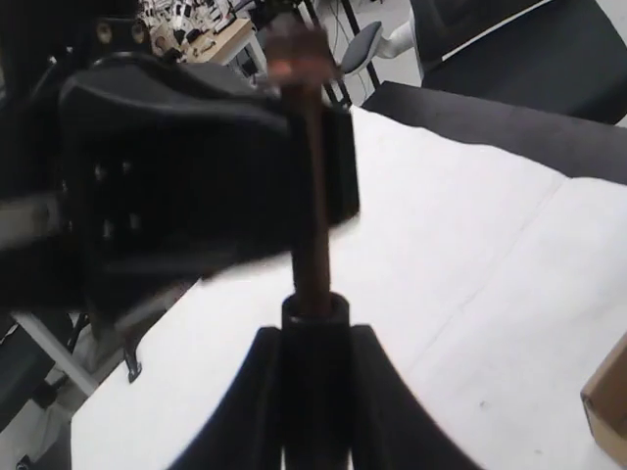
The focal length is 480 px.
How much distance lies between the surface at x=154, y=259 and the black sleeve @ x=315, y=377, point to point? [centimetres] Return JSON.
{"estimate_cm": 4.8}
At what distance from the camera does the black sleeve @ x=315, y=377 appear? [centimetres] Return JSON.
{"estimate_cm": 9.9}
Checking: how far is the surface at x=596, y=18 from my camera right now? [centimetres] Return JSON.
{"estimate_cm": 103.2}
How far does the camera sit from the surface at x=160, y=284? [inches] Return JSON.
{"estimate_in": 4.6}
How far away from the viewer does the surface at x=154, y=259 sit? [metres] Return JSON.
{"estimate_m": 0.115}
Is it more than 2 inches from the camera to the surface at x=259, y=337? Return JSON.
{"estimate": true}
